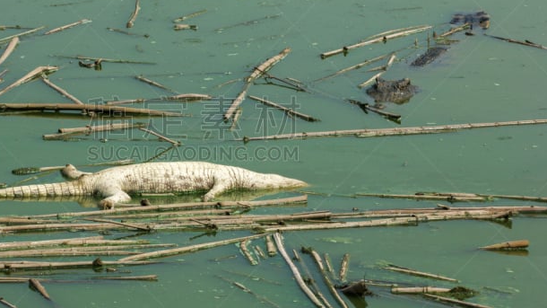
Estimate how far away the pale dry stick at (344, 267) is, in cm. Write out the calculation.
Edge pixels: (347, 253), (341, 282)
True size ~ 32.8 cm
Size in the image = sqrt((347 - 341)**2 + (282 - 253)**2) = 30 px
Focal length ~ 960 px
Distance = focal length * true size / size in the image = 960 * 32.8 / 30 = 1049.6 cm
